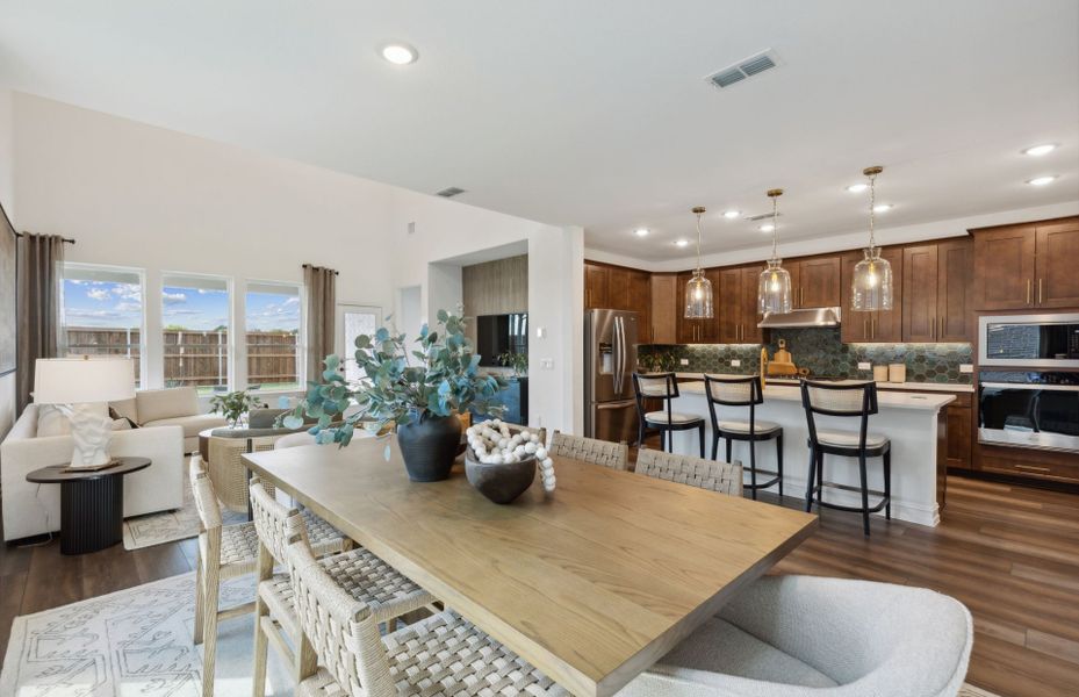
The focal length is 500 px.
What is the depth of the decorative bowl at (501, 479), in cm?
148.4
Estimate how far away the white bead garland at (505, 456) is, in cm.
156.0
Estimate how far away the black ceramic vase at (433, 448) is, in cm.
176.0
